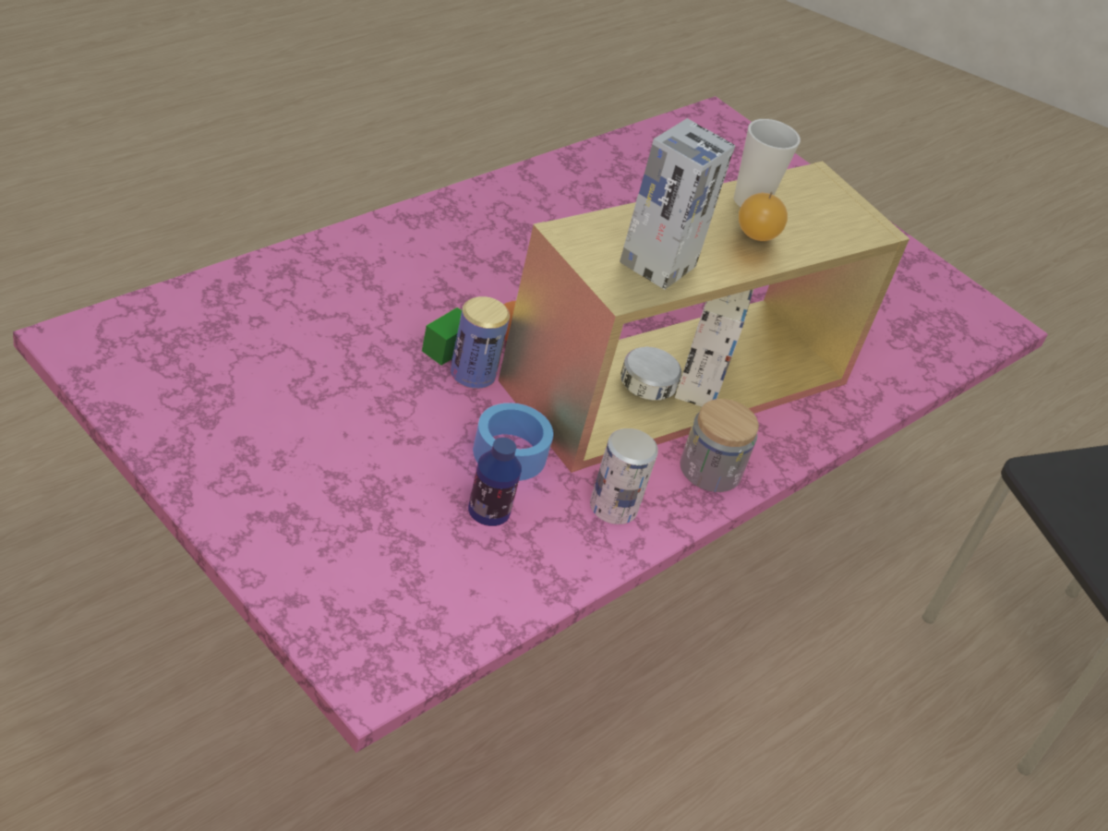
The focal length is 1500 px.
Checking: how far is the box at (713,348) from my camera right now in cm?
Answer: 210 cm.
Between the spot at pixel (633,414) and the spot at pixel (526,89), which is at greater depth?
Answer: The spot at pixel (526,89).
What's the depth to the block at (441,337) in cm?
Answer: 212 cm.
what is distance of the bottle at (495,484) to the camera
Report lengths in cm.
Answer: 189 cm.
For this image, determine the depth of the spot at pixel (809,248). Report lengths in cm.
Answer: 205 cm.
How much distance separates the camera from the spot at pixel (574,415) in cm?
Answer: 200 cm.
